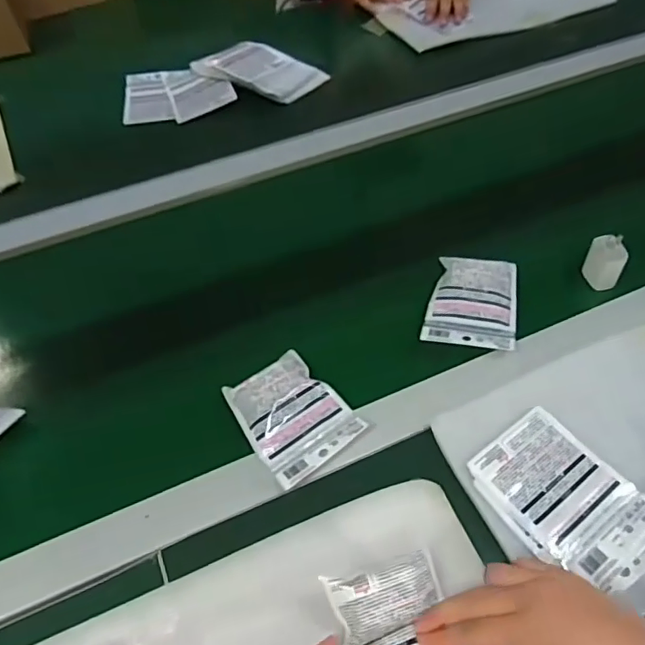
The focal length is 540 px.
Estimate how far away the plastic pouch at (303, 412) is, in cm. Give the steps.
Edge pixels: (254, 374), (328, 463)
Physical size ≈ 11.3 cm
Apparent size = √((328 − 254)² + (463 − 374)²) = 116 px
Depth = focal length × physical size / apparent size = 540 × 11.3 / 116 = 52.6 cm
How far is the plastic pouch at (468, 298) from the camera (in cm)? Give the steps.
Edge pixels: (427, 304), (517, 304)
Physical size ≈ 9.9 cm
Apparent size = 517 − 427 = 90 px
Depth = focal length × physical size / apparent size = 540 × 9.9 / 90 = 59.4 cm
